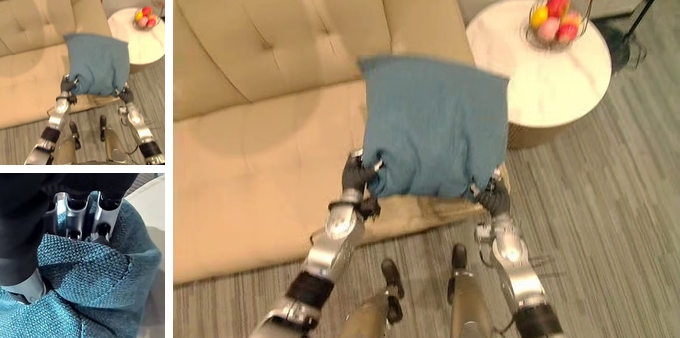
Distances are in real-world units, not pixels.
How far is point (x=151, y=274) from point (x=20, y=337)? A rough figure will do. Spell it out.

Ten centimetres.

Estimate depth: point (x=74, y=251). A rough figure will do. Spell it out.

Nine centimetres.

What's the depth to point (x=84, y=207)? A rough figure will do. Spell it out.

Ten centimetres.

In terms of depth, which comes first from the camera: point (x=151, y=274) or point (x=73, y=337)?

Point (x=73, y=337).

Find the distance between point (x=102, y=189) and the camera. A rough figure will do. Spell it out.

Eight centimetres.

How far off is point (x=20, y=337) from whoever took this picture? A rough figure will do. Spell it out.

Nine centimetres.

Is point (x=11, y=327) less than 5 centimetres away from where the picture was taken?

No.

